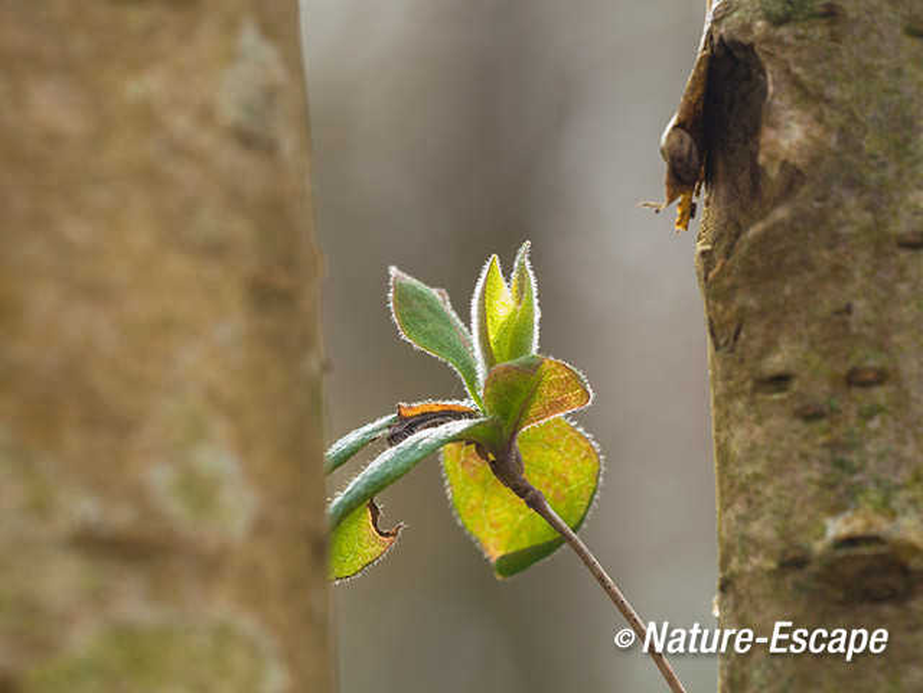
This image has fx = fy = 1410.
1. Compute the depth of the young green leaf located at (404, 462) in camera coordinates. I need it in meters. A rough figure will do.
0.20
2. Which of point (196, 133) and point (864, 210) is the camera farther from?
point (864, 210)
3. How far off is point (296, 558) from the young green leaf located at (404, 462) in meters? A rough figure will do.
0.06
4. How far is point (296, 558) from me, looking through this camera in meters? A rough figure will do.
0.14
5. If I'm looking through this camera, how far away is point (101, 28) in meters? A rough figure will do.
0.14
